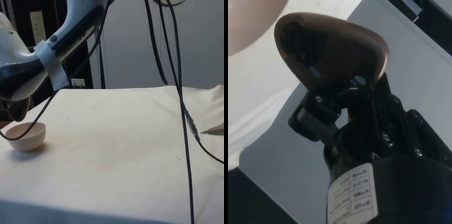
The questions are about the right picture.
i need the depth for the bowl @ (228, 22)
It's roughly 0.28m from the lens.
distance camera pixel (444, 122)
I'd say 1.31m.
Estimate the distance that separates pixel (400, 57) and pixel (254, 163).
0.88m
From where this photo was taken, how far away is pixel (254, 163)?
About 1.44m from the camera.
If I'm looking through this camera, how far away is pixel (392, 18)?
Somewhere near 1.25m.
